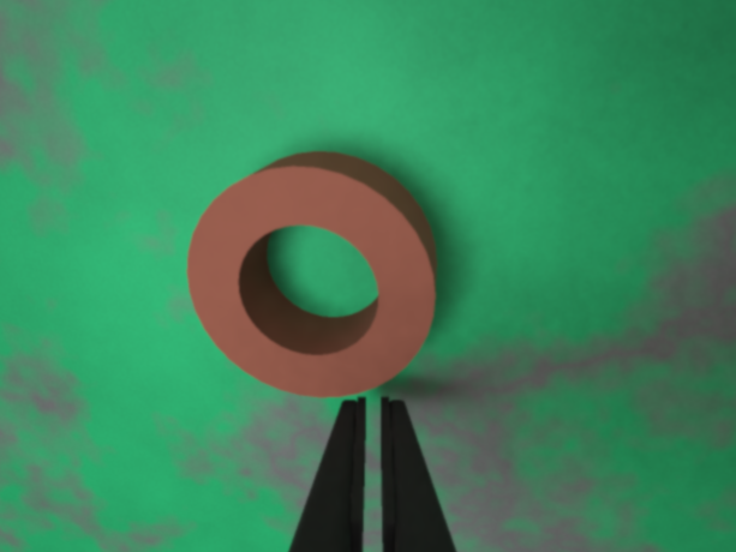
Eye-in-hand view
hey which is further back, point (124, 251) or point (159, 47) Point (124, 251).
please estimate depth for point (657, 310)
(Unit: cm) 11.6 cm.
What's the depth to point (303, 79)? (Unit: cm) 10.7 cm.
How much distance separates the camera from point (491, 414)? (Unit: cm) 13.5 cm.
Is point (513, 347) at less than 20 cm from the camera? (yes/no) Yes.
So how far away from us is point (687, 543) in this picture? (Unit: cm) 14.3 cm.
